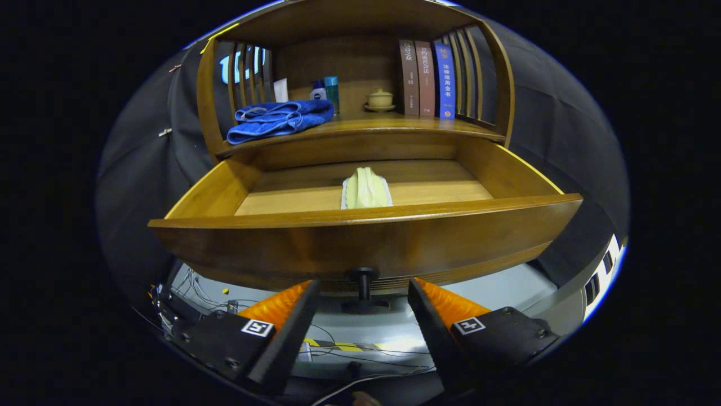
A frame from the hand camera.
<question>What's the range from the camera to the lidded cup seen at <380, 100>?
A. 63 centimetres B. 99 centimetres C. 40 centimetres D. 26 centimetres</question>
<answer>C</answer>
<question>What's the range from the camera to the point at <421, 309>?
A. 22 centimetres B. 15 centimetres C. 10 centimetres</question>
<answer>C</answer>
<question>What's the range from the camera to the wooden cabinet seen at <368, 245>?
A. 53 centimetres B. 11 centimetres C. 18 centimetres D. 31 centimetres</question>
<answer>B</answer>
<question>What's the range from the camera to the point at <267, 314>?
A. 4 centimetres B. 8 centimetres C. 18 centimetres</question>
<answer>B</answer>
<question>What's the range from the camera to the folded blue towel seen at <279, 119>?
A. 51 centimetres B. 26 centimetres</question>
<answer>B</answer>
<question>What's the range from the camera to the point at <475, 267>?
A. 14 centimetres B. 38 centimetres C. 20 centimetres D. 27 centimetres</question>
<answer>A</answer>
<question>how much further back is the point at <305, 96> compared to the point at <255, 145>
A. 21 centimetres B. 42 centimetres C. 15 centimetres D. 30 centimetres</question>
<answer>A</answer>
